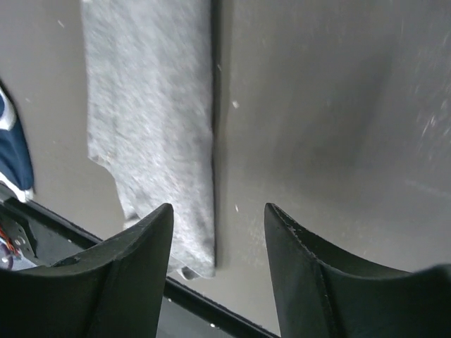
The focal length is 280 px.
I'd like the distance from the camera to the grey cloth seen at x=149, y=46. 13.9 cm
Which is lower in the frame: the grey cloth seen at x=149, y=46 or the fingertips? the fingertips
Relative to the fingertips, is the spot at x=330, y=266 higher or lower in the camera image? lower
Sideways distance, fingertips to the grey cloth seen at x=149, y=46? left by 3.4 cm
